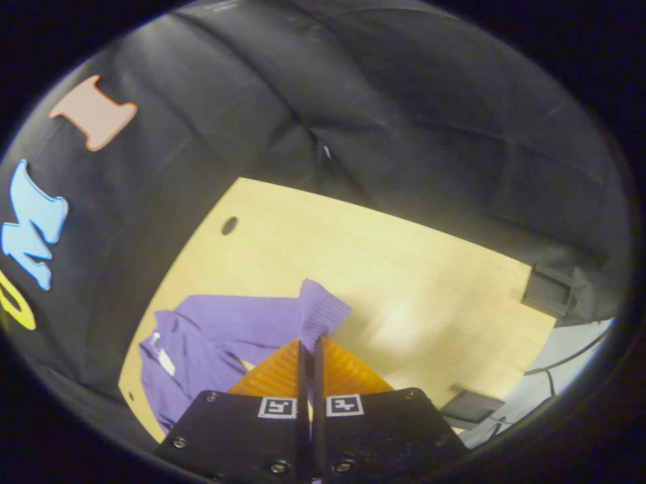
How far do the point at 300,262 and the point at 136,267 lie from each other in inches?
19.58

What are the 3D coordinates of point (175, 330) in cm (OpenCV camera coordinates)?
(-31.5, 21.6, 34.8)

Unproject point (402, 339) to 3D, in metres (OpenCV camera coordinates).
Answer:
(0.094, 0.126, 0.215)

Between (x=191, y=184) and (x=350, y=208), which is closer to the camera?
(x=350, y=208)

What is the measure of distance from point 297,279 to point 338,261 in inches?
2.73

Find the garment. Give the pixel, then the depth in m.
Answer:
(194,336), 0.322 m

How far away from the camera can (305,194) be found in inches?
16.15

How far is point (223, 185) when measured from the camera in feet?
1.815

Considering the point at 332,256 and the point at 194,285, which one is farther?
the point at 194,285

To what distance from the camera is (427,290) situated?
23.3cm

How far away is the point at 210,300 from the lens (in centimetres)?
35.0

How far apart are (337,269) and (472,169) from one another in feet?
1.314

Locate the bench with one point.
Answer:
[402, 269]

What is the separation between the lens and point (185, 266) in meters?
0.464

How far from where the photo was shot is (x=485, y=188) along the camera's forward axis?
39.1cm

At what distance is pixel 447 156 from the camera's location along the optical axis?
397mm

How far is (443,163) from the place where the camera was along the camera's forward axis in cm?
42.1

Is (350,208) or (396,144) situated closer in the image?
(350,208)

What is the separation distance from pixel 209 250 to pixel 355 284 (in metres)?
0.354
